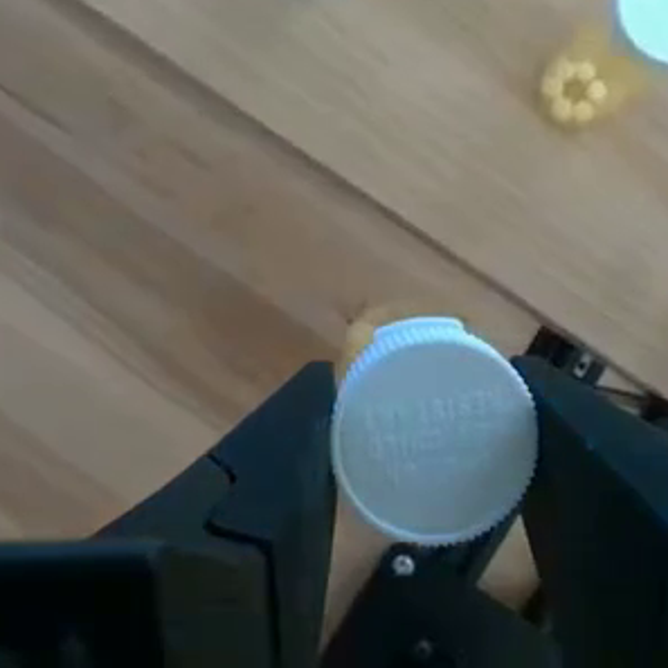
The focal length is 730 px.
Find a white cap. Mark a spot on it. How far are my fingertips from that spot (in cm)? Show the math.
Where the fingertips would meet: pixel (431, 388), depth ≈ 10.9 cm
White cap: pixel (432, 419), depth ≈ 9.0 cm
Forward = object depth − fingertip depth = 9.0 − 10.9 = -1.9 cm
Right of the fingertips ≈ -0.2 cm
Down from the fingertips ≈ 0.1 cm
Straight-line distance = √(forward² + right² + down²) = √((-1.9)² + (-0.2)² + 0.1²) = 1.9 cm
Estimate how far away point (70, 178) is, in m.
0.353
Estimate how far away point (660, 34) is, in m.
0.165
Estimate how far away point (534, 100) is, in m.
0.225
